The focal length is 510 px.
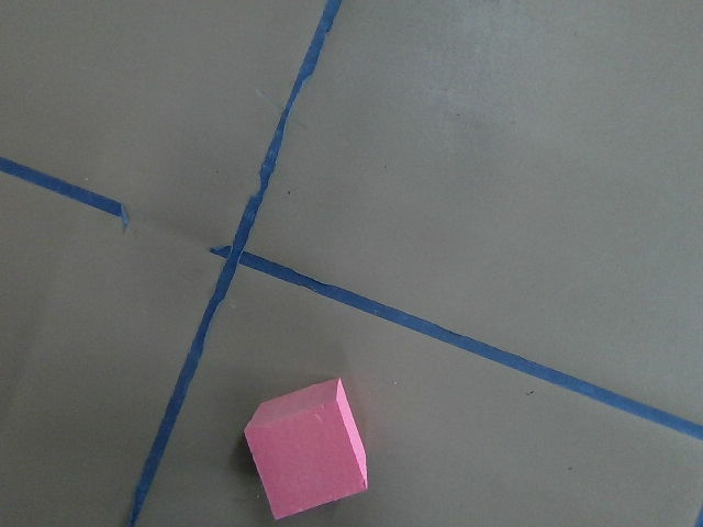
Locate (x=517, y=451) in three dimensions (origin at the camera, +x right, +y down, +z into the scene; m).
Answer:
(0.122, 0.141, 0.377)

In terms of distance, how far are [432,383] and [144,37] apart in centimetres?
33.1

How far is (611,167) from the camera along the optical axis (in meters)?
0.374

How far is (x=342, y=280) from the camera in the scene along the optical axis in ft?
1.231

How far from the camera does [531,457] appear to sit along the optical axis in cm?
37.7

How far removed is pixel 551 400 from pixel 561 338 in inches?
1.82

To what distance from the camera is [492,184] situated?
37.4 centimetres

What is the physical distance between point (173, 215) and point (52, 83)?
13.1 centimetres

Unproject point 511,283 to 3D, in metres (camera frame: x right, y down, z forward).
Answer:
(0.117, 0.016, 0.375)

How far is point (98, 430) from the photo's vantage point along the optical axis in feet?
1.233

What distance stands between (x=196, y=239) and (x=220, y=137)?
7.7 cm

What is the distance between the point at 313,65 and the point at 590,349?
29.3 centimetres

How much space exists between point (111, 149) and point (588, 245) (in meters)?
0.358

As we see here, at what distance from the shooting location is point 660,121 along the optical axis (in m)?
0.374

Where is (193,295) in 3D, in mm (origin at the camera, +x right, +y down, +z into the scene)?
(-117, 25, 375)

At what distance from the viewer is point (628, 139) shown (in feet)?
1.227

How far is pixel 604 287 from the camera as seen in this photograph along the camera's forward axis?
0.376 metres

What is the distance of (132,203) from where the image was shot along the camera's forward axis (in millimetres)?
374
